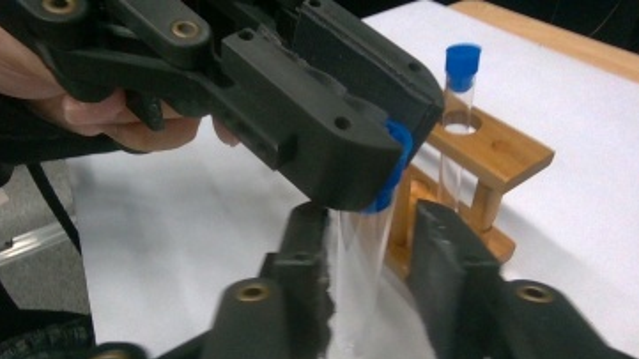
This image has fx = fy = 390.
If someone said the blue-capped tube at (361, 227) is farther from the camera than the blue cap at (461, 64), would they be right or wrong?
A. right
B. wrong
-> B
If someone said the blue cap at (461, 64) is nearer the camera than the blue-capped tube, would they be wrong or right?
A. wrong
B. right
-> A
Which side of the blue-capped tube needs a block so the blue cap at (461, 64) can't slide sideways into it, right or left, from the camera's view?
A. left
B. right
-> B
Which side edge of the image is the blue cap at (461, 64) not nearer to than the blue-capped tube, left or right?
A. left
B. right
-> A
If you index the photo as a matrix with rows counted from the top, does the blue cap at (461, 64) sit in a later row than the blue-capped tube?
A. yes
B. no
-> B
